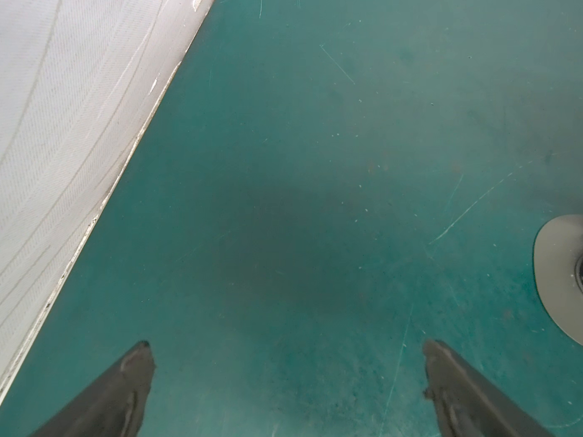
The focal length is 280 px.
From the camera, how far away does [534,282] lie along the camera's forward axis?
0.614 ft

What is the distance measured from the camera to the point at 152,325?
195 mm

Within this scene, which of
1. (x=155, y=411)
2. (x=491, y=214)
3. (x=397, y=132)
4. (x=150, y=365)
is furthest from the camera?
(x=397, y=132)

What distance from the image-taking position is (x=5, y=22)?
15.7cm

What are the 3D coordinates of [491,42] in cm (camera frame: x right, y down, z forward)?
(18.2, -15.0, 24.8)

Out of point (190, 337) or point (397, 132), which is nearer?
point (190, 337)

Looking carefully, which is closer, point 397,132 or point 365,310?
point 365,310

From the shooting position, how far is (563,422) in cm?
16.5

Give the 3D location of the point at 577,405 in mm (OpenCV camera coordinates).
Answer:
(163, 99, 167)

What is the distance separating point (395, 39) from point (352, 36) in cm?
4.0

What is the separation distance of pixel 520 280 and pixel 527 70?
0.173m

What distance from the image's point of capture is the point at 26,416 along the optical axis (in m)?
0.183

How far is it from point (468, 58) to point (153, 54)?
0.977 feet

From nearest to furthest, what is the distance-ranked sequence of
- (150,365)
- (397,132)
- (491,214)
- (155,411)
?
1. (150,365)
2. (155,411)
3. (491,214)
4. (397,132)

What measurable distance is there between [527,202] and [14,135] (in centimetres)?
35.5

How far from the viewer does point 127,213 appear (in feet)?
0.724

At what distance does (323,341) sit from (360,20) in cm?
27.1

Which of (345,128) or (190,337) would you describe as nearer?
(190,337)

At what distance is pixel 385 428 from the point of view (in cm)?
16.9

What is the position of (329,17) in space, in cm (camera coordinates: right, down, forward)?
(3.7, -18.7, 27.0)

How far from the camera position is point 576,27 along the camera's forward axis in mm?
247

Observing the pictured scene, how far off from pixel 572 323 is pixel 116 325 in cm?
29.4

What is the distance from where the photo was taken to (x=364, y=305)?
190mm
